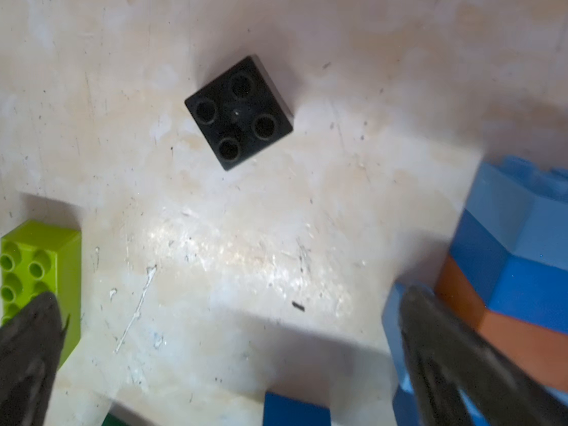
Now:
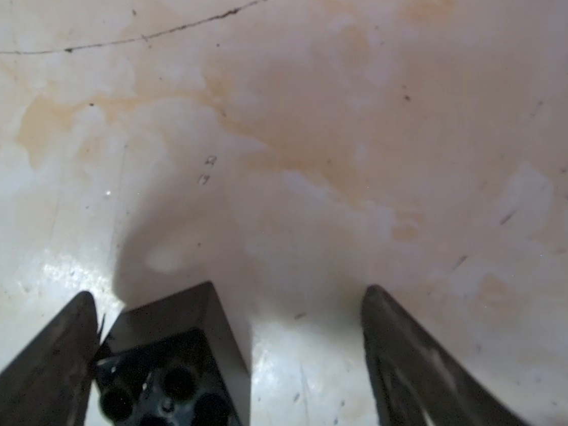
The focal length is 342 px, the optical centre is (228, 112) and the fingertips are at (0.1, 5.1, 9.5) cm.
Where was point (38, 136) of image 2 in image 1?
out of view
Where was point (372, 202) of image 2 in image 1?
out of view
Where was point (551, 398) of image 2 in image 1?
[521, 85]
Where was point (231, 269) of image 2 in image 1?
[272, 42]
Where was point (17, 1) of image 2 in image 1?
out of view
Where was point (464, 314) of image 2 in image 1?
[446, 36]
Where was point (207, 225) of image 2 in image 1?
[251, 15]
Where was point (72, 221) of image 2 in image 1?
[161, 34]
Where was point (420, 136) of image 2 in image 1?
out of view
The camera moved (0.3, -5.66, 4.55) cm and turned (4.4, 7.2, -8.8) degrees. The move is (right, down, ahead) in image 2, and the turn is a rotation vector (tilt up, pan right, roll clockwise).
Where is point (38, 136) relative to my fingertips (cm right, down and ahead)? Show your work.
Match in image 1: out of view, so can't triangulate
Depth by eye ~ 10.2 cm
Right of the camera = (x - centre x) * depth / focal length = (38 - 228) * 10.2 / 342 = -5.7 cm
Down from the camera = (y - centre y) * depth / focal length = (136 - 112) * 10.2 / 342 = 0.7 cm
Offset = (right, down, depth) - fingertips = (-5.7, 0.7, 10.2) - (0.1, 5.1, 9.5) = (-5.8, -4.4, 0.7) cm
Between the fingers? no
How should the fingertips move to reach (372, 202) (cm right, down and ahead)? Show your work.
Match in image 1: out of view, so can't triangulate
Depth by eye ~ 9.5 cm
Right of the camera ~ 4.0 cm
Down from the camera ~ 2.3 cm
Offset = (right, down, depth) - fingertips = (4.0, 2.3, 9.5) - (0.1, 5.1, 9.5) = (3.9, -2.8, 0.0) cm
Between the fingers? no
